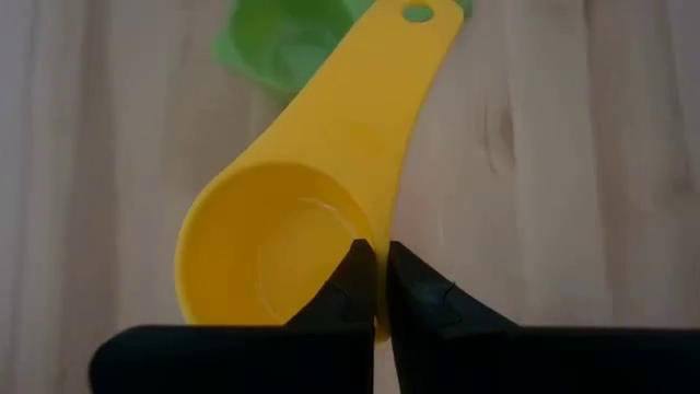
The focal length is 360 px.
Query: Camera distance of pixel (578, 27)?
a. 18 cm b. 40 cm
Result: a
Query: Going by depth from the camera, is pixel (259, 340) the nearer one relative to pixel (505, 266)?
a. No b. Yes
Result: b
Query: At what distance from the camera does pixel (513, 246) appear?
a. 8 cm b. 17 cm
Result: b
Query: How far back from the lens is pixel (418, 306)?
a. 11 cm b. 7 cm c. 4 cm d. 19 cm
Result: b
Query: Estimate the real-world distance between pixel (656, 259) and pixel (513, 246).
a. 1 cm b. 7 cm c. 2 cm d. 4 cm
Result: b
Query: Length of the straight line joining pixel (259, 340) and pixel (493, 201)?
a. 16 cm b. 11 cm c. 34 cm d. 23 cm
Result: a
